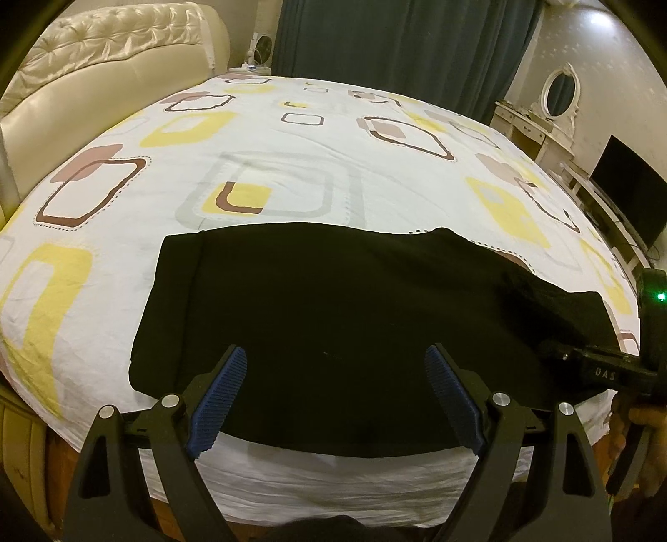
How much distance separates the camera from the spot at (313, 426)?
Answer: About 13.6cm
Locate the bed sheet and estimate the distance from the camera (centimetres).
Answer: (292, 167), 37.1cm
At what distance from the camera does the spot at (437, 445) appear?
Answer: About 13.5cm
